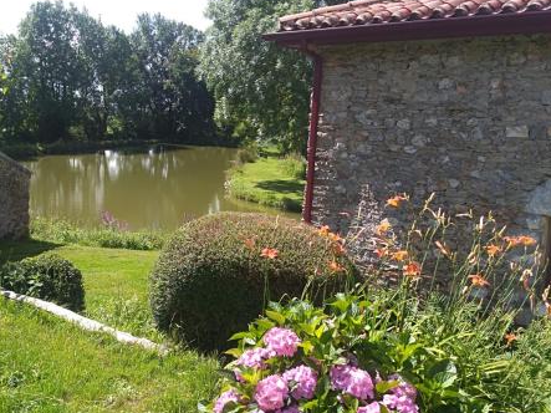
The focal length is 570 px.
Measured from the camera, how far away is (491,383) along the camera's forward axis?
3144 mm

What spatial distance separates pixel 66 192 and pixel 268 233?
23.0 meters

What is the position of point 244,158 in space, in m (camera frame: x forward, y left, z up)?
(39.72, 2.19, 3.35)

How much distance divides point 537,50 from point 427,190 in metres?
1.75

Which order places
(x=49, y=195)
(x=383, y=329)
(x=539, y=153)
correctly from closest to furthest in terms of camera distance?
(x=383, y=329)
(x=539, y=153)
(x=49, y=195)

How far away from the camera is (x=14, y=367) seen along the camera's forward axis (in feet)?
14.5

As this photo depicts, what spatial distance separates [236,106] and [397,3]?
1597 centimetres

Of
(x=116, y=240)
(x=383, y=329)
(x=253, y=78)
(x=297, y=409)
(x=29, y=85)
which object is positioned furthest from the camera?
(x=29, y=85)

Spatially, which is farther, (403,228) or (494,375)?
(403,228)

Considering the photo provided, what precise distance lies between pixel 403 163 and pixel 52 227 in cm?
1413

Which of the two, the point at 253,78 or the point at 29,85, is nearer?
the point at 253,78

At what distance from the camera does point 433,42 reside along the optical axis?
6.22 metres

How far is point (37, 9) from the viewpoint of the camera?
156 feet

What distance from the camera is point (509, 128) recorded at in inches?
233

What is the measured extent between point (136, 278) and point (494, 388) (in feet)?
26.1

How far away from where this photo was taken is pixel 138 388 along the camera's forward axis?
4.31m

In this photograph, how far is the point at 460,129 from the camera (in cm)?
617

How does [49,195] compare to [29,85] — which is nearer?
[49,195]

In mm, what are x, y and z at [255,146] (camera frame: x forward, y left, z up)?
(41418, 1473, 4395)

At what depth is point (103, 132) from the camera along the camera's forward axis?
2014 inches

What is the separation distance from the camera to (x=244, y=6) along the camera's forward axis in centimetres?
2190

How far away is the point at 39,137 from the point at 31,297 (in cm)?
4294

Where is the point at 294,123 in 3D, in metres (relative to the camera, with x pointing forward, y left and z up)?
(20.31, -0.65, 2.94)
